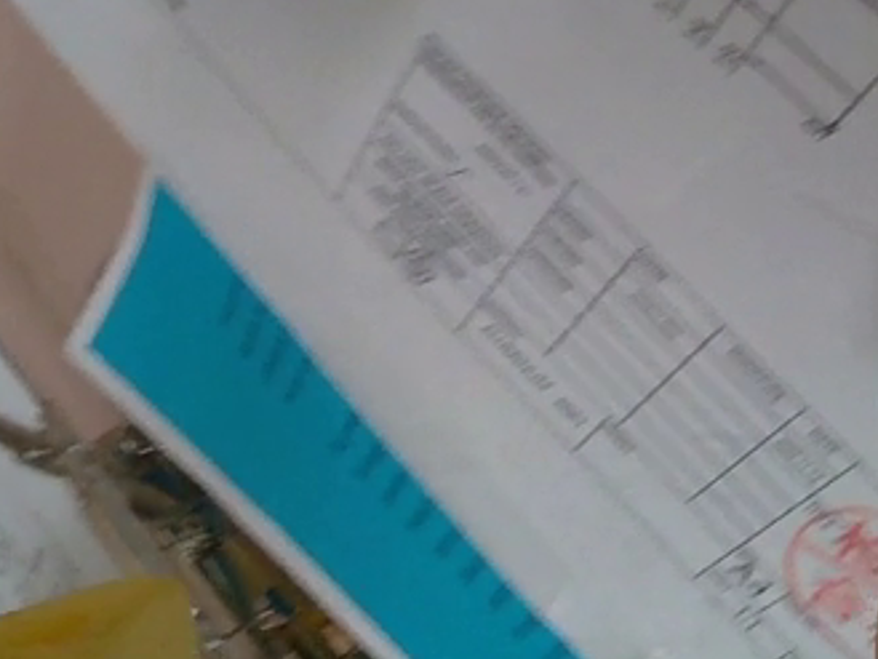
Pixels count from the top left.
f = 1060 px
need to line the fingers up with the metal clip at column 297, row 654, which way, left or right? left
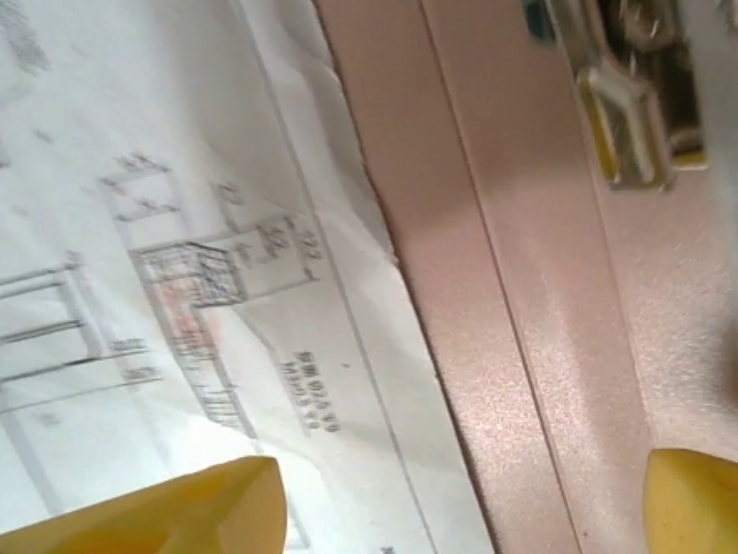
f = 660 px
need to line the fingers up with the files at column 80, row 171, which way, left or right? left
